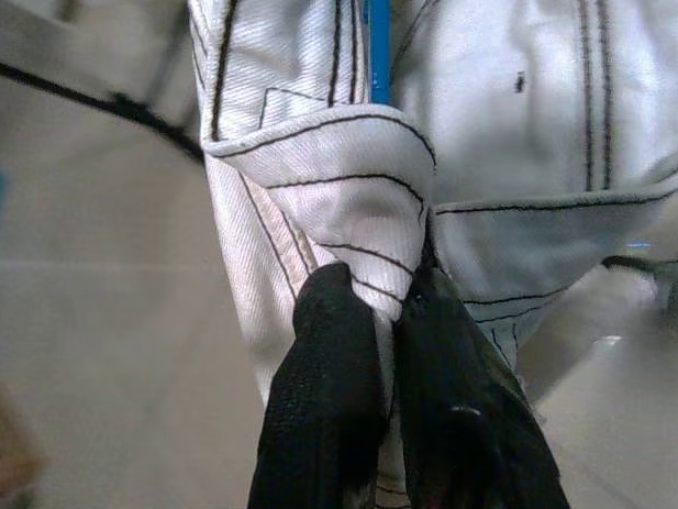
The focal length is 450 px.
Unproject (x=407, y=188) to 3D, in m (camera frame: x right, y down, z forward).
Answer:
(0.011, -0.010, 0.069)

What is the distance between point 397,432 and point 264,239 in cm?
5.1

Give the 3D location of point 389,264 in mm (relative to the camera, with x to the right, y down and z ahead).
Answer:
(8, 2, 73)

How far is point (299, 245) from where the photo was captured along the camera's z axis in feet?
0.35

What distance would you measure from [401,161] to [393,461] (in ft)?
0.16

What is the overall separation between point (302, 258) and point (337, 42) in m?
0.05

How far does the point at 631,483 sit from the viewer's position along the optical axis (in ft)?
2.06

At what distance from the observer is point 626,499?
62.8 cm

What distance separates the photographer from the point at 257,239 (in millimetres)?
99

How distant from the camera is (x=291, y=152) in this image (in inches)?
2.84

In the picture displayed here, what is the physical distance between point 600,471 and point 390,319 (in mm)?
752

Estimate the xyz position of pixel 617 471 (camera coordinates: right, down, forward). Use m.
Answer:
(0.401, 0.312, 0.637)

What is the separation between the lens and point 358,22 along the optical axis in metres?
0.08

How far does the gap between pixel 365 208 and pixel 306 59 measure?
34 millimetres

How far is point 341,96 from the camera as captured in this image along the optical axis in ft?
0.28

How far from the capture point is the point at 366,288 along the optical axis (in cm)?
7.5

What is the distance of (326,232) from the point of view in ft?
0.25
